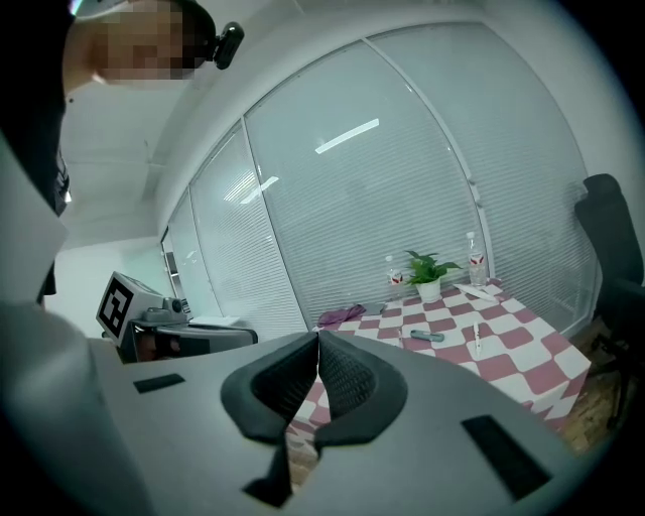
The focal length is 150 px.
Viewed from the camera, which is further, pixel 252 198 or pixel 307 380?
pixel 252 198

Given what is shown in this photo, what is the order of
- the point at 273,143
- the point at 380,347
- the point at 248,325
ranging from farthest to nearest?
the point at 248,325
the point at 273,143
the point at 380,347

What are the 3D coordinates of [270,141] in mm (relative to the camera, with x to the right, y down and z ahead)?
(-354, -789, 883)

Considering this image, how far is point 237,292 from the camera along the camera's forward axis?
1237 mm

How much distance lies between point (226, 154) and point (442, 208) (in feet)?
5.346

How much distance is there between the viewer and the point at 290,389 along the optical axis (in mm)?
70

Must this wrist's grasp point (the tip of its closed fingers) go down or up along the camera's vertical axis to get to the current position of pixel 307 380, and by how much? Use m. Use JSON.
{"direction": "down", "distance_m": 0.031}

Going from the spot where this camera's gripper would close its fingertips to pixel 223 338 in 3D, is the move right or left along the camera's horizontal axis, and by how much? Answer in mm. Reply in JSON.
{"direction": "left", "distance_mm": 88}

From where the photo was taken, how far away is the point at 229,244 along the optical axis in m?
1.178

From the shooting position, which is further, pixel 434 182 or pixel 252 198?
pixel 252 198

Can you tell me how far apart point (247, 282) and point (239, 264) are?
0.538 feet

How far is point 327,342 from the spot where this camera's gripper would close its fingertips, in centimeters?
1.9

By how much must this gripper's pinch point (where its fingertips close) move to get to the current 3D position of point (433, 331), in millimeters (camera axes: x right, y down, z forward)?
(357, 184, 275)

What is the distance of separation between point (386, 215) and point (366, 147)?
1.214 ft

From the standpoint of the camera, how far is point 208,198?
1239 millimetres

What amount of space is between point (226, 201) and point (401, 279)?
138.6cm

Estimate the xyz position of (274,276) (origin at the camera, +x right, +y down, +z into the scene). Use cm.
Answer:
(-32.5, 15.0, 102.1)

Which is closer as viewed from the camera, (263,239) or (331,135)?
(331,135)

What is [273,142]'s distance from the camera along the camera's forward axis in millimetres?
873

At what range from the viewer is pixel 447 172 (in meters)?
0.535

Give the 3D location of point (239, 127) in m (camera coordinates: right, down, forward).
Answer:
(-0.699, -1.087, 0.972)

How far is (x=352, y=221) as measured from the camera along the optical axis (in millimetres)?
769

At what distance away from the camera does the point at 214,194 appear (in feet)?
3.899

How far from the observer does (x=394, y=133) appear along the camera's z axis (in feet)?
1.968

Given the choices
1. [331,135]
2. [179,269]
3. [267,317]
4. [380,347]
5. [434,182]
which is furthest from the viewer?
[179,269]

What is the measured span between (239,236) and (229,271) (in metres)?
0.369

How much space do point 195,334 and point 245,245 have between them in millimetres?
1101
